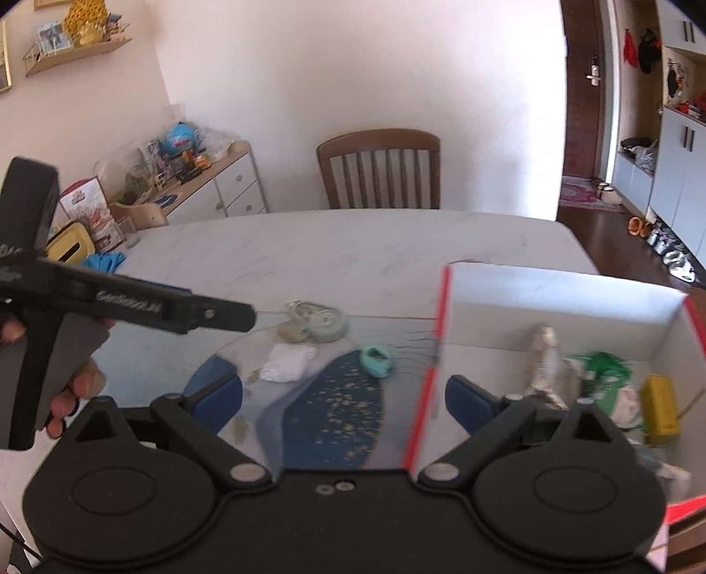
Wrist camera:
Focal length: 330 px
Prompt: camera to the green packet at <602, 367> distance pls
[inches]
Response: Approximately 10.3 inches.

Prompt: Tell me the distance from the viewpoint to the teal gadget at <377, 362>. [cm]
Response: Approximately 33.2 centimeters.

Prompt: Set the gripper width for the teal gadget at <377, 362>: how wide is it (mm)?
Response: Approximately 40 millimeters.

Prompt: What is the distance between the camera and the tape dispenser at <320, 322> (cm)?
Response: Approximately 39.8 centimeters.

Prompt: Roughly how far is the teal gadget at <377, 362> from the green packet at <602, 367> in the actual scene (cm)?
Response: Approximately 24.7 centimeters.

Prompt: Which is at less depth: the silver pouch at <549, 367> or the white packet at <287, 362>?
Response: The silver pouch.

